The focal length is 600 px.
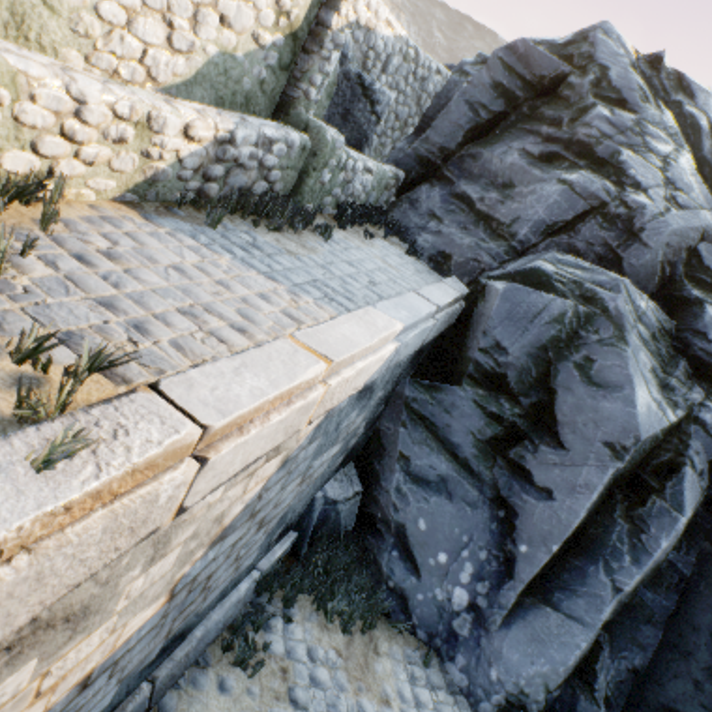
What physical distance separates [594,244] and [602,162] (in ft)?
4.38

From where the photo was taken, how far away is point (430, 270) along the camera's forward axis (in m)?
9.19

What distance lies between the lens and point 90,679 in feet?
11.4

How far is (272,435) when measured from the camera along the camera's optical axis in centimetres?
352

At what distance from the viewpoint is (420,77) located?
11.5m

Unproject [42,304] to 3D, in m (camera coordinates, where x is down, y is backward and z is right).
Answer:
(-0.28, -3.14, -1.68)

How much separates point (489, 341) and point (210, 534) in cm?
469

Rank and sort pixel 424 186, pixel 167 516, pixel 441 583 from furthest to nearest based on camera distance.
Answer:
pixel 424 186
pixel 441 583
pixel 167 516

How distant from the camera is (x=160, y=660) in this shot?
16.3 feet

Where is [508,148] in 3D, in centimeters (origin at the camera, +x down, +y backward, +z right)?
(-349, -1005, 254)

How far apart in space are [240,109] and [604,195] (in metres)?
5.06

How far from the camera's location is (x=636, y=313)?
7.73 metres

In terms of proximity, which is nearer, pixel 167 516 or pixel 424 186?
pixel 167 516

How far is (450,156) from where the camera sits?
11.1 meters

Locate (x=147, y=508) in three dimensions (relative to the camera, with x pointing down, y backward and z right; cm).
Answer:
(62, -245, -86)

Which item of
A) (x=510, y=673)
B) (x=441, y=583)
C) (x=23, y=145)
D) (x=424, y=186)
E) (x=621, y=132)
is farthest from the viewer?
(x=424, y=186)

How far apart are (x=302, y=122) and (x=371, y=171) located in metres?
2.51

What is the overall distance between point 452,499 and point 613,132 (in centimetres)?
591

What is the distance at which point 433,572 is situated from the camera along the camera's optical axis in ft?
24.2

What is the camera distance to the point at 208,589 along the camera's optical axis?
4966 mm

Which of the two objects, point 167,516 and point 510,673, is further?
point 510,673

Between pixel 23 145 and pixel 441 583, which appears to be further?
pixel 441 583

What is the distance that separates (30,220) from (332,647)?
5.19 metres
